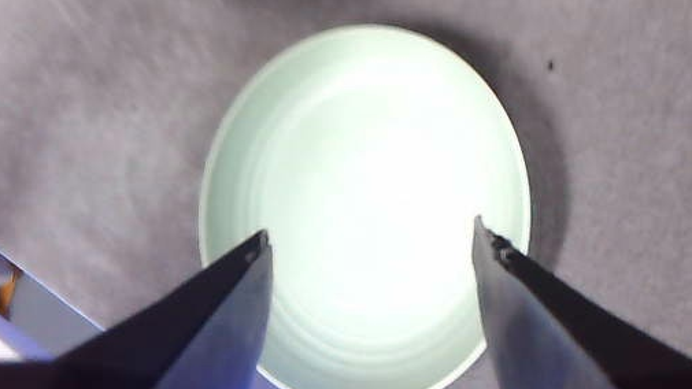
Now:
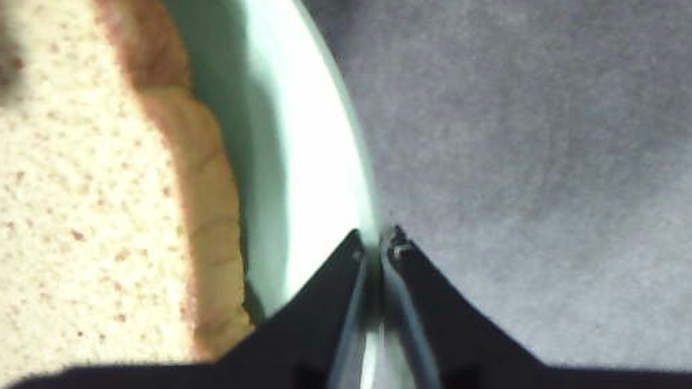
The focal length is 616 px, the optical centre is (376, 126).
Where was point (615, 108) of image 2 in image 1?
[594, 185]
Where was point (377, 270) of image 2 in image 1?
on the gripper
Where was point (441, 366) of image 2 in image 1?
on the gripper
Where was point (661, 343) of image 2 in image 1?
out of view
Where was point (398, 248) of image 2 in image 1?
on the gripper
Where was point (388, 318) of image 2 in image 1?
on the gripper
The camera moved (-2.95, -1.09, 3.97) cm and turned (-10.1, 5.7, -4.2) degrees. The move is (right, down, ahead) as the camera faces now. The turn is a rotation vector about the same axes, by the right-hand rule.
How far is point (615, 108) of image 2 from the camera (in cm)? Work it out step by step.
Match in image 1: (594, 185)
Lens distortion: small
Corrected for the turn = (594, 185) rotated by (10.1, -5.7, 4.2) degrees = (526, 89)
Parallax in x = 526 - 615 = -89 px
Pixels from centre = 526 - 376 = 150 px
Depth = (focal length * move right - pixels from centre * move ahead) / parallax = (616 * (-2.95) - 150 * 3.97) / (-89) = (-1817.2 - 595.5) / (-89) = -2412.7 / (-89) = 27.1 cm
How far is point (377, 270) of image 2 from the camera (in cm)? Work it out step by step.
Match in image 1: it moves with the camera, so can't triangulate
Depth: about 11.6 cm
